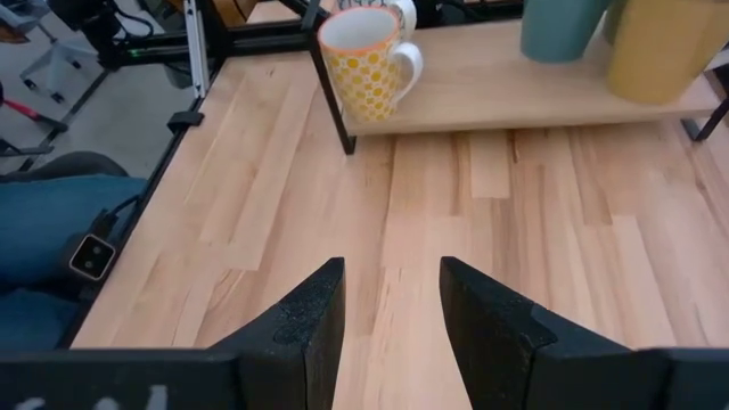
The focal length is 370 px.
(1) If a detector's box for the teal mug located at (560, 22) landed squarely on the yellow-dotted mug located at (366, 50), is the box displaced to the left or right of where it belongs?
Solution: Left
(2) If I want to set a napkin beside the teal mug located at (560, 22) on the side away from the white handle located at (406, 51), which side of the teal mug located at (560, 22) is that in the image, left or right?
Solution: Right
